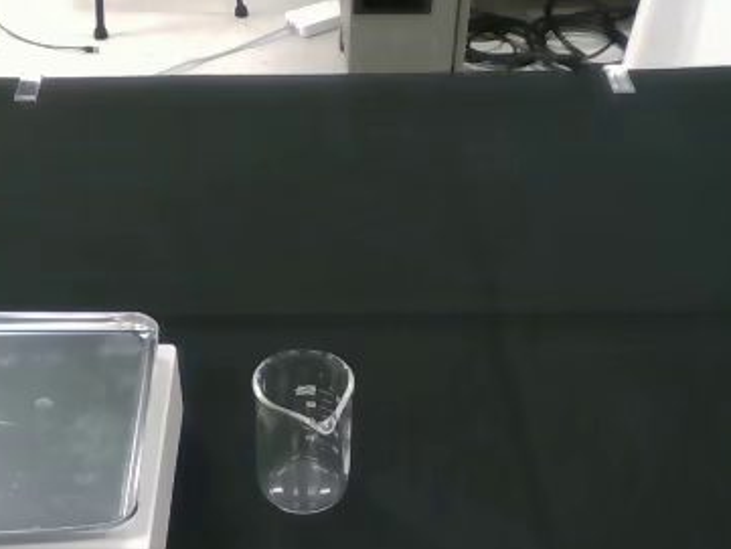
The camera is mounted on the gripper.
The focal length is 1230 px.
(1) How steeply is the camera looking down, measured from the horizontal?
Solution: 36°
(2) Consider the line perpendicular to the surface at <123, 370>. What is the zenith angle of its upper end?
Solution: 1°
